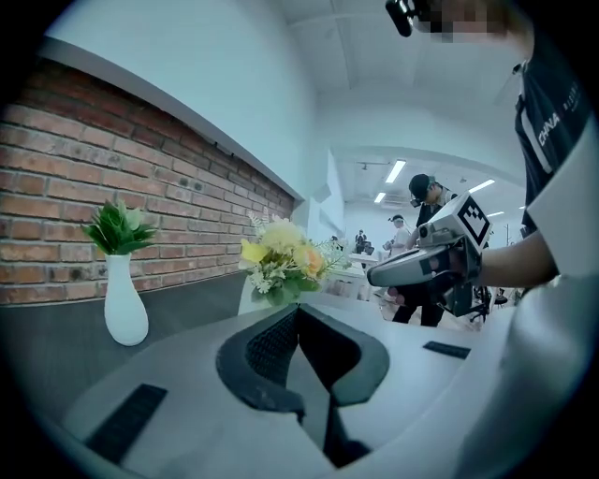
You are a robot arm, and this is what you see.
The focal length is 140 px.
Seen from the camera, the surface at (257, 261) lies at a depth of 191 millimeters.
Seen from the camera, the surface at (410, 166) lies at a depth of 2763 millimeters.
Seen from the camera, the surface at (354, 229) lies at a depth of 4931 millimeters.
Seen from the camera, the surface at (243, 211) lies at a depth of 858 millimeters.
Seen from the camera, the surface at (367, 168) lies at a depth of 3328 millimeters.
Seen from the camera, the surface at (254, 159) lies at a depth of 713 millimeters.
